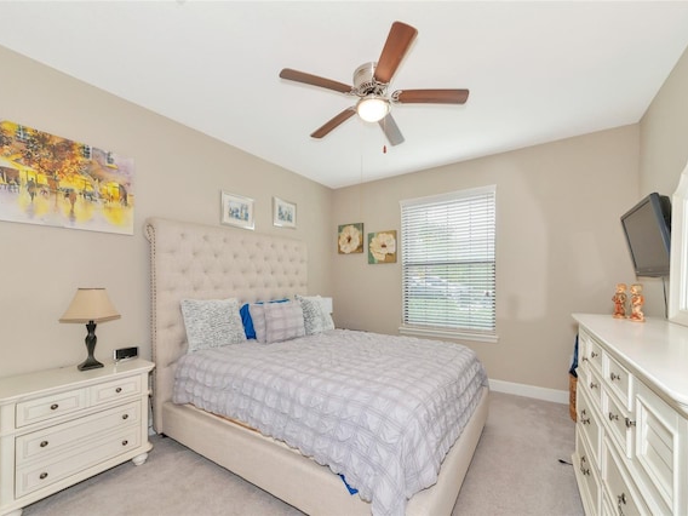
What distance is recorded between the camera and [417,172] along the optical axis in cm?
406

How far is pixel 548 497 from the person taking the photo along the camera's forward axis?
1799 millimetres

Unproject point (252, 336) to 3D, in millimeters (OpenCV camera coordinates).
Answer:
(-881, 761, 3006)

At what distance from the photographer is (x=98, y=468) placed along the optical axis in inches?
79.3

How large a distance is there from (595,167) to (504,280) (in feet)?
4.68

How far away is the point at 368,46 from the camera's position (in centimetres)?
187

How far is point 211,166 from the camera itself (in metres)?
3.21

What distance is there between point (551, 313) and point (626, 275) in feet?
2.41

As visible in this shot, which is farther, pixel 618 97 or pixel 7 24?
pixel 618 97

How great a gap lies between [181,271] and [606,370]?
3034 mm

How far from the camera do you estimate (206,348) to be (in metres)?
2.61

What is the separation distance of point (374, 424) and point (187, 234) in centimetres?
230

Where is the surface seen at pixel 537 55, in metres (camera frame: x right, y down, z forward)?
(1.25, -1.31, 1.89)

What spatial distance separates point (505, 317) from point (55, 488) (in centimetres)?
389

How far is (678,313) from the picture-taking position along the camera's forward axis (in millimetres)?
1654

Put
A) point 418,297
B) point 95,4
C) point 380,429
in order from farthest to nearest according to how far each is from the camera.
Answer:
point 418,297 > point 95,4 > point 380,429

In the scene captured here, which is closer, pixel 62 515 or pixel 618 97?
pixel 62 515

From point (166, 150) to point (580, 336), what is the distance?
12.0 feet

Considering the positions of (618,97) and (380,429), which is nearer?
(380,429)

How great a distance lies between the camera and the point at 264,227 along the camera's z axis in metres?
3.77

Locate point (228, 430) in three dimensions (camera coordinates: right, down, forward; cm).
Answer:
(-77, 116, 208)

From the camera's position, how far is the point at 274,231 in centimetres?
390

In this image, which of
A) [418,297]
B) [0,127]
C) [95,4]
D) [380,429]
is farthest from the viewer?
[418,297]
